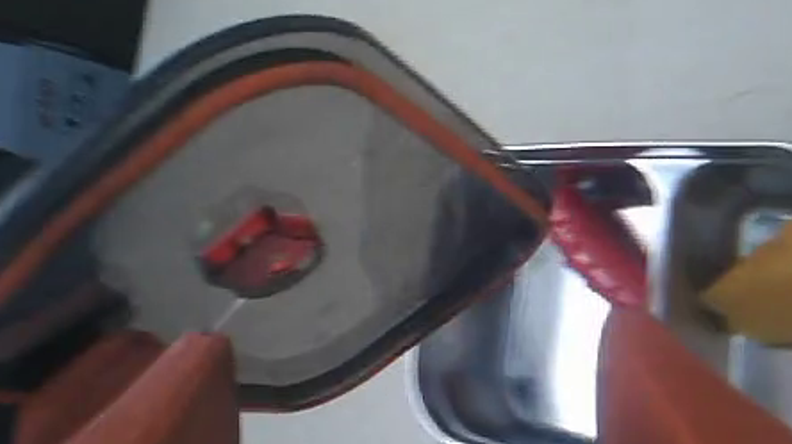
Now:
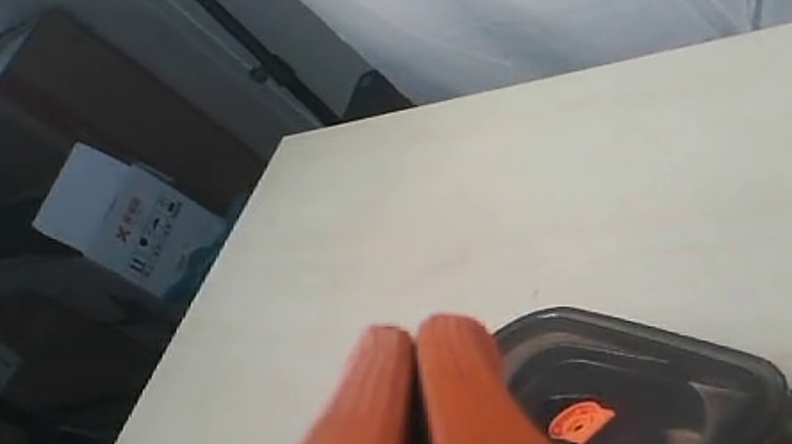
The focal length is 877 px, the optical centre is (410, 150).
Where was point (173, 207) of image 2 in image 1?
[90, 79]
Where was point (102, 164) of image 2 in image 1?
out of view
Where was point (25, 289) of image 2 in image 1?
out of view
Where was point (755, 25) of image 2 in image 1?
out of view
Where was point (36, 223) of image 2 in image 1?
out of view
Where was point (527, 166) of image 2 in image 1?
out of view
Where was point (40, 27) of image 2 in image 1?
out of view
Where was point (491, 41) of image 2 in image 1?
out of view
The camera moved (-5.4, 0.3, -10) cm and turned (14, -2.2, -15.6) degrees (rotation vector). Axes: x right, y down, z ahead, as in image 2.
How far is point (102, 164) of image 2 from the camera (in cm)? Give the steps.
In image 1: out of view, so can't triangulate
Estimated depth: about 167.7 cm
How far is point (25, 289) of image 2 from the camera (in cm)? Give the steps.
In image 1: out of view, so can't triangulate
Estimated depth: about 184.8 cm
